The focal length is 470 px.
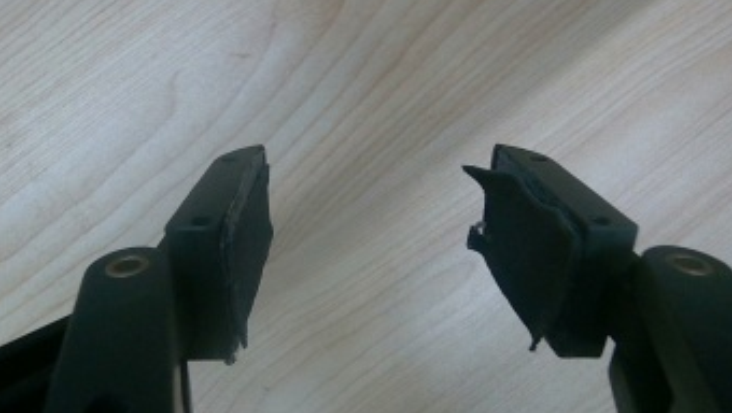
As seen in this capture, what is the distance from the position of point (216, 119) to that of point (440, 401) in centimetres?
14.2

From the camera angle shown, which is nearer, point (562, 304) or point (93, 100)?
point (562, 304)

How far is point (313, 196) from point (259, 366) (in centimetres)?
7.0

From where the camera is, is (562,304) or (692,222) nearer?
(562,304)

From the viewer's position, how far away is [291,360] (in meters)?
0.183

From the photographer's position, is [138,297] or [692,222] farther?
[692,222]

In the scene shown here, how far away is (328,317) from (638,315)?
0.414 feet

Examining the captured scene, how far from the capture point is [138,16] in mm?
186

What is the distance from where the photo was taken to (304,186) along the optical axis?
0.607 feet

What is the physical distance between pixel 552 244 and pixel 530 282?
0.012m

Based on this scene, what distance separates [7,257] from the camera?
0.595 ft

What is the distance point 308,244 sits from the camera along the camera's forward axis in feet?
0.605

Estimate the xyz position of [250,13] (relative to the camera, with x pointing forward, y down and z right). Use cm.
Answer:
(18.7, -7.9, -4.7)

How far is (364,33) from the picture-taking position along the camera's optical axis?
188 mm

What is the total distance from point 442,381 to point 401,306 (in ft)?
0.108

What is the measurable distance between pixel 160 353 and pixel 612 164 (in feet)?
0.601

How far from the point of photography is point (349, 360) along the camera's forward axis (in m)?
0.183

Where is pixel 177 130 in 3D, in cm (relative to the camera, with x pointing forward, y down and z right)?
(18.5, -3.1, -7.6)

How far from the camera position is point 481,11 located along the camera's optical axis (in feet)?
0.621

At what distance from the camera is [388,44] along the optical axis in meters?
0.188

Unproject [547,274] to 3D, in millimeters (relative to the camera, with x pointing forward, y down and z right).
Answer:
(87, 12, 33)
